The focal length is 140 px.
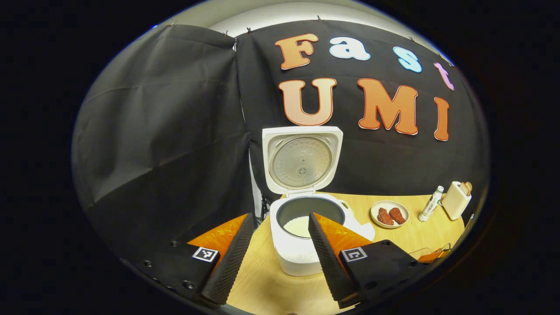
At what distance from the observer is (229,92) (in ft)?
2.494

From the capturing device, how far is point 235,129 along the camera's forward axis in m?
0.860

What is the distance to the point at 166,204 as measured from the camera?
0.415 metres

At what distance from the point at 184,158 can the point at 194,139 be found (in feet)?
0.384

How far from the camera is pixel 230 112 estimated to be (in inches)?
31.54

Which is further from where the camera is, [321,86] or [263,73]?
[263,73]

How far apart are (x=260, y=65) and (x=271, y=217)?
1007 millimetres

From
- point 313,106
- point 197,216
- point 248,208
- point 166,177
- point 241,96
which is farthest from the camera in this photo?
point 248,208

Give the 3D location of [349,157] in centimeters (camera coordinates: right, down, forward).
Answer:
(37.9, -2.1, 69.6)

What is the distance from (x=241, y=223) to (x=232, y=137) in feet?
2.642

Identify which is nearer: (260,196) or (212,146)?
(212,146)

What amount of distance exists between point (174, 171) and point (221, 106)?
496 mm

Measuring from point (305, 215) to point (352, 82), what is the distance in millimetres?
741

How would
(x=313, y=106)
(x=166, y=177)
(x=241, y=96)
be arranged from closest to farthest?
(x=166, y=177) → (x=313, y=106) → (x=241, y=96)

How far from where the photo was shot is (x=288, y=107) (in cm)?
77.4

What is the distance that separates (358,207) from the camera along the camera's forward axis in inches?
22.51

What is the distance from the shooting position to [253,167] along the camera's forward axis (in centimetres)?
107.0

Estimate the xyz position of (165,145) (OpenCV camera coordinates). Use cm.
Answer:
(-46.2, -6.9, 41.8)

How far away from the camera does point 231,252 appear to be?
0.073m

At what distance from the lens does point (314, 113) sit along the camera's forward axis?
0.710 m

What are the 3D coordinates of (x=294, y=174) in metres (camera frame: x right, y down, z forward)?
(0.046, 0.050, 0.448)

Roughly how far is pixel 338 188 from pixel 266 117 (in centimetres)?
69.9

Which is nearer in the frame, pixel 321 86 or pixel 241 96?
pixel 321 86
